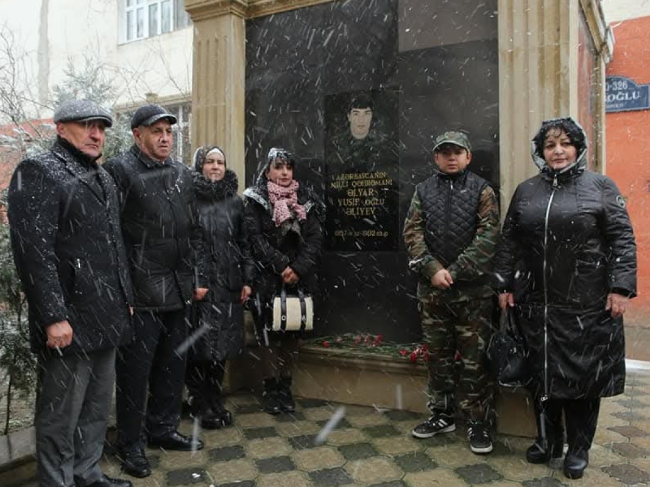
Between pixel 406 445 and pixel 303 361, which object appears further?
pixel 303 361

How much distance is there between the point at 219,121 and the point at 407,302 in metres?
2.28

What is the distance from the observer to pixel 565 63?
415 cm

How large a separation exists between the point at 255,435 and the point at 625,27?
884 centimetres

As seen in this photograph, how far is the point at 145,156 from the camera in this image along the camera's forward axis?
11.8 ft

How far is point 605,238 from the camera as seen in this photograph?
139 inches

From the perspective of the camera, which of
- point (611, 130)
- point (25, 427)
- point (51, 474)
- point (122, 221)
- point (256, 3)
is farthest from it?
point (611, 130)

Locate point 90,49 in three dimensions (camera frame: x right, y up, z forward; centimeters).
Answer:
(-500, 413, 1301)

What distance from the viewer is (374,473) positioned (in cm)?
351

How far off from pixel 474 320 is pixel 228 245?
67.6 inches

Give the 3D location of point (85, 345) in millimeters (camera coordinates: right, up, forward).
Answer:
(-1113, -474, 2837)

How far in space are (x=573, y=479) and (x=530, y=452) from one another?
0.98 feet

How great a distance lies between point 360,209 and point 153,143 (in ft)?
6.68

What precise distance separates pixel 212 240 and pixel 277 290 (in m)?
0.67

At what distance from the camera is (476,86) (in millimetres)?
4612

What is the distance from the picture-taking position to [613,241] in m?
3.48

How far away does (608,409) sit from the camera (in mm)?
5043

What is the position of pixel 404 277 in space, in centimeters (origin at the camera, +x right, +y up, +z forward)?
(63, -27, 497)

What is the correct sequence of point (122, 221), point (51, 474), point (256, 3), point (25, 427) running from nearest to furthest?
point (51, 474) < point (122, 221) < point (25, 427) < point (256, 3)

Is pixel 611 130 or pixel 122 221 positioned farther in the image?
pixel 611 130

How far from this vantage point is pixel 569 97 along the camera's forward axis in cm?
414

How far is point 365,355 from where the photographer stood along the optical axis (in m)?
4.73

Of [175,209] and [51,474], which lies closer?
[51,474]
